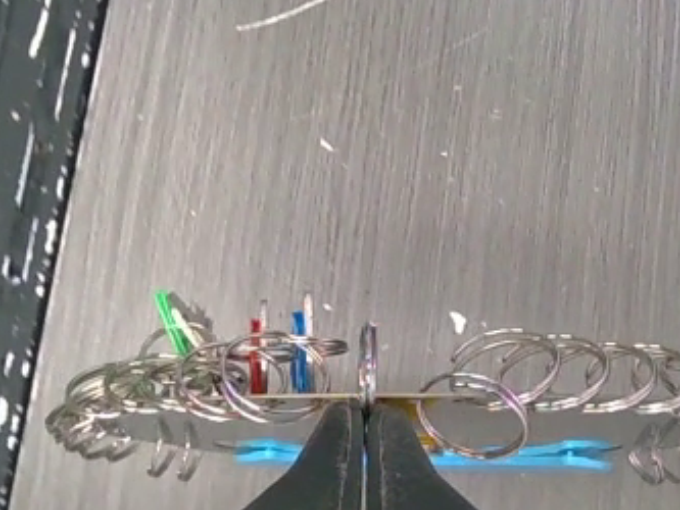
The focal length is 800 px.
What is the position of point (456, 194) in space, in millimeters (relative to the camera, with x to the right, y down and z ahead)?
(57, -29, 396)

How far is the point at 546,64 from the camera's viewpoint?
0.410m

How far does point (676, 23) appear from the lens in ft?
1.369

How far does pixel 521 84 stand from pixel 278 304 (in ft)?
0.539

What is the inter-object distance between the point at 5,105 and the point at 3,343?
0.371ft

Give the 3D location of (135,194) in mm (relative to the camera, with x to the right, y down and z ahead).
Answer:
(-96, -28, 389)

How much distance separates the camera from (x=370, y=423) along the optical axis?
13.3 centimetres

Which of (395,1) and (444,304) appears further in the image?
(395,1)

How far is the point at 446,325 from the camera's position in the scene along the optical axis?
38.4cm

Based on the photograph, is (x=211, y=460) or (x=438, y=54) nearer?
(x=211, y=460)

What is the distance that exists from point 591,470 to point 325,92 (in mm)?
224

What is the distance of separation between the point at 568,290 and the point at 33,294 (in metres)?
0.254

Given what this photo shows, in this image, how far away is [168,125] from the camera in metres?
0.395

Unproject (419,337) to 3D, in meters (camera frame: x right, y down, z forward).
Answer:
(0.038, 0.040, 0.382)

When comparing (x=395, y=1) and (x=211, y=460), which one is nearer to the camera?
(x=211, y=460)

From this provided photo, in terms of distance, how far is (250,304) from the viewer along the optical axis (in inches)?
15.02

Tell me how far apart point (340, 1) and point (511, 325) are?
182 mm

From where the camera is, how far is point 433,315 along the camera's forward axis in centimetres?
38.5

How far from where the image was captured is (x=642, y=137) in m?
0.405

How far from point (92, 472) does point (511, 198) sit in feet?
0.778

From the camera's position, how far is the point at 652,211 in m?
0.399
